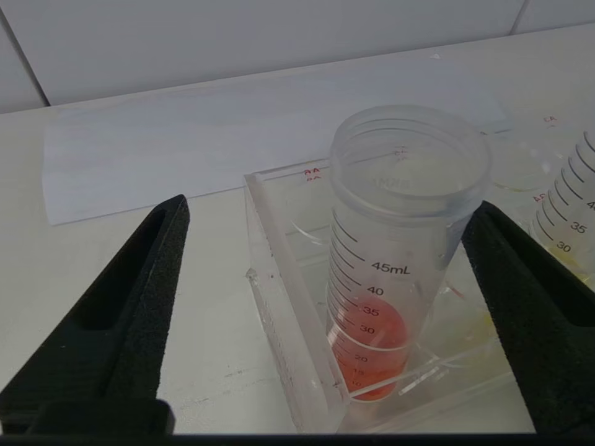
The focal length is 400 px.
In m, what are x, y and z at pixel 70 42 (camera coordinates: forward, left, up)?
(0.256, 0.148, 0.118)

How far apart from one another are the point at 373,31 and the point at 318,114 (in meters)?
0.10

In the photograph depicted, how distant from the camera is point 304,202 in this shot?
0.23 meters

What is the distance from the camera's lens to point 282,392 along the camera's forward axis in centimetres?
17.0

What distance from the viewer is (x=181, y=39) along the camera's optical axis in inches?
10.97

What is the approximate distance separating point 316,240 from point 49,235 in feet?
0.47

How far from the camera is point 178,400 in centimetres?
16.6

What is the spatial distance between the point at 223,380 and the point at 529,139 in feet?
0.84

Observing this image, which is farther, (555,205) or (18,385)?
(555,205)

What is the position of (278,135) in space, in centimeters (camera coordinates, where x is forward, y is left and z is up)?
(26.7, 1.3, 5.8)

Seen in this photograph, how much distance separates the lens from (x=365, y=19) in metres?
0.32

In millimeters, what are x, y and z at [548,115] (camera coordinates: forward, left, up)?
(298, -187, 80)

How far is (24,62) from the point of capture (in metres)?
0.26

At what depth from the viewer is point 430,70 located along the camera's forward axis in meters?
0.32

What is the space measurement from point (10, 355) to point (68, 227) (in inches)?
2.76

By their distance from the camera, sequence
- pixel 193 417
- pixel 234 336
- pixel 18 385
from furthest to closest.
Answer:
1. pixel 234 336
2. pixel 193 417
3. pixel 18 385

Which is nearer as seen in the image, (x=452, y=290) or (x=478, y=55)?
(x=452, y=290)

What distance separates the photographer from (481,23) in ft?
1.17

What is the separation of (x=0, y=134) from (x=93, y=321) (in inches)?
9.94

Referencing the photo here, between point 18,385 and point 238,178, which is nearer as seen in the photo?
point 18,385

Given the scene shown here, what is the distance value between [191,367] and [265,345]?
3.4cm

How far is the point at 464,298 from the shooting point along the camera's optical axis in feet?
0.64

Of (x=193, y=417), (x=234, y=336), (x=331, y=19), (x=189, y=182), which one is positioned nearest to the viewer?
(x=193, y=417)
